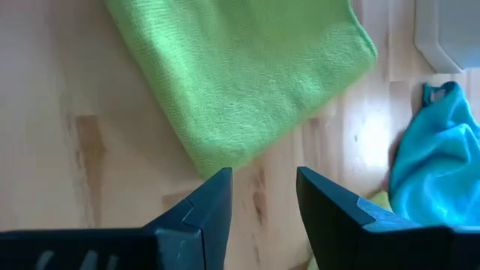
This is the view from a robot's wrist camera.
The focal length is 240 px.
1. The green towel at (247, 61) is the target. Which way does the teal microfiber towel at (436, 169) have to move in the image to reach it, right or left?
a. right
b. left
b
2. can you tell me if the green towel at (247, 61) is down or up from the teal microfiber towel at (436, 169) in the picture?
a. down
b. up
b
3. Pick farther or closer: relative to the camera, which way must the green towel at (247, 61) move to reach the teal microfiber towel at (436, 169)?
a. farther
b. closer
a
